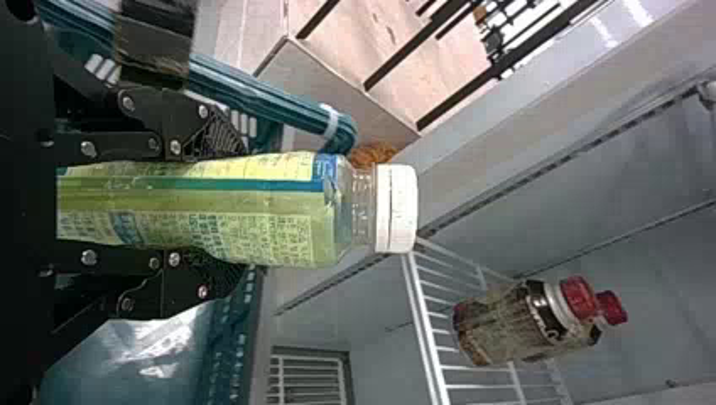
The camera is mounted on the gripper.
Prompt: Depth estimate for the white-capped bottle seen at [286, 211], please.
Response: about 15 centimetres

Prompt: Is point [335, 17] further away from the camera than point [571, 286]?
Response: yes

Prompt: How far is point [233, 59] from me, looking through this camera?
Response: about 114 centimetres

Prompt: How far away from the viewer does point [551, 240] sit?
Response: about 50 centimetres

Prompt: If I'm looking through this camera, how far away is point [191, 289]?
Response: about 14 centimetres

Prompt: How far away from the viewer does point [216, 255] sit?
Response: about 16 centimetres

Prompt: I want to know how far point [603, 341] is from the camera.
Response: about 53 centimetres

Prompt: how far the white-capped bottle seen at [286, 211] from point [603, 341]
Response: about 57 centimetres

